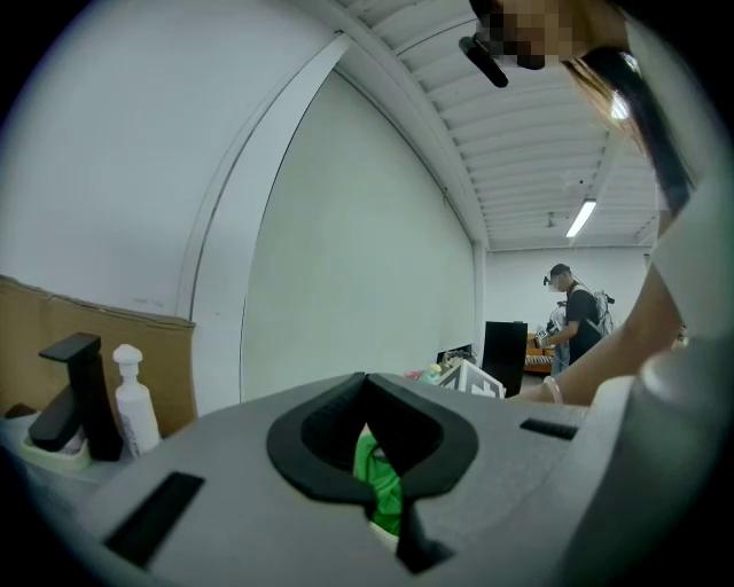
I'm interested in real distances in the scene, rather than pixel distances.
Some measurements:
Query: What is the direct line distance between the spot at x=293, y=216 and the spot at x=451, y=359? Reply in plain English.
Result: distance from the spot at x=293, y=216 to the spot at x=451, y=359 is roughly 198 cm
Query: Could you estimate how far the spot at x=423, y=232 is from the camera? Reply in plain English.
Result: The distance from the camera to the spot at x=423, y=232 is 146 cm.
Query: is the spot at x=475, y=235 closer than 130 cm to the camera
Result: no
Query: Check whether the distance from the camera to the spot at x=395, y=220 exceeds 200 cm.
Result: no
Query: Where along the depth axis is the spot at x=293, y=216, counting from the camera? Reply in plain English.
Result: The camera's distance to the spot at x=293, y=216 comes out to 58 cm.
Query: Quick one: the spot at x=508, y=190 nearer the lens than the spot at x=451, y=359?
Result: no
